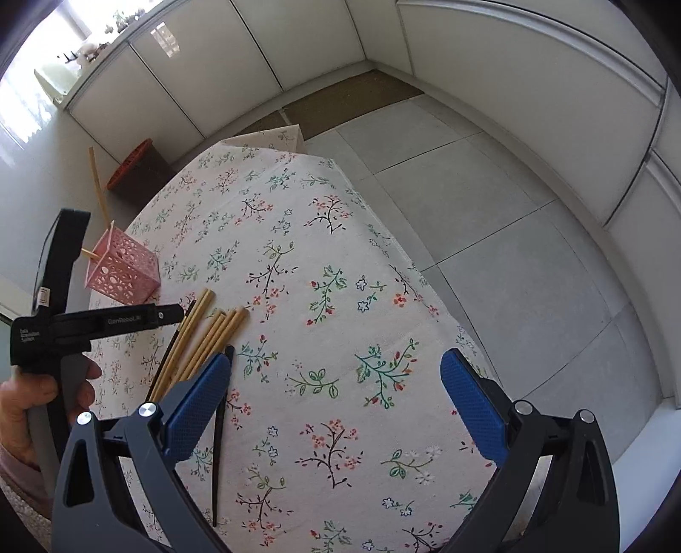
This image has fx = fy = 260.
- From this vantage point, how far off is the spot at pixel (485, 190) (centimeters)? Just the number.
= 50.2
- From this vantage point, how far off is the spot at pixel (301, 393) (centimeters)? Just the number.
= 19.1
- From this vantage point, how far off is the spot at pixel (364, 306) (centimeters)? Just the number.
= 20.4
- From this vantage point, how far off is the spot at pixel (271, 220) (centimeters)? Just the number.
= 28.0
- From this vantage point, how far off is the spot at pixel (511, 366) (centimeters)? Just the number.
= 35.7
